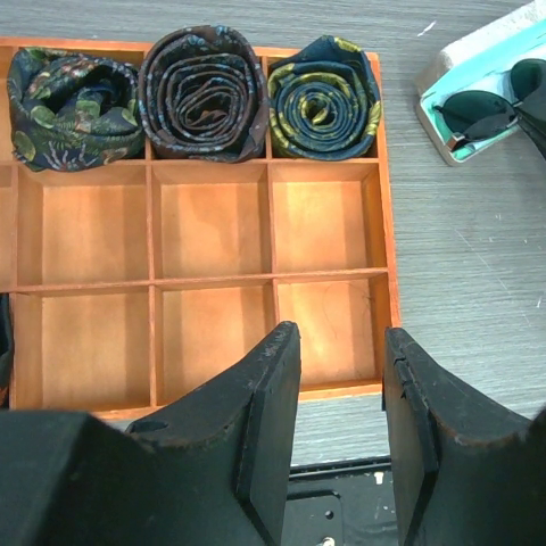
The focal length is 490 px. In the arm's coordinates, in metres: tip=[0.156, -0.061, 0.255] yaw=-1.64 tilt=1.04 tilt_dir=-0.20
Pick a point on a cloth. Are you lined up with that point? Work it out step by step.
Cloth: at (72, 90)
Where the gripper would land if it went straight down: (278, 346)
Error right in the image ≈ -0.142 m
Error up in the image ≈ 0.162 m
Image right, in the arm's axes = (cos(yaw), sin(yaw)) = (cos(-1.64), sin(-1.64)) = (-0.069, -0.998)
Image up, in the arm's axes = (-sin(yaw), cos(yaw)) = (0.998, -0.069)
Move = error right * image right + error up * image up = -0.142 * (-0.069, -0.998) + 0.162 * (0.998, -0.069) = (0.171, 0.131) m
Target = tip + move = (0.156, -0.061) + (0.171, 0.131) = (0.327, 0.070) m
Distance to move = sqrt(0.171^2 + 0.131^2) = 0.215 m
Lined up (within 0.02 m)? 0.215 >= 0.02, so no
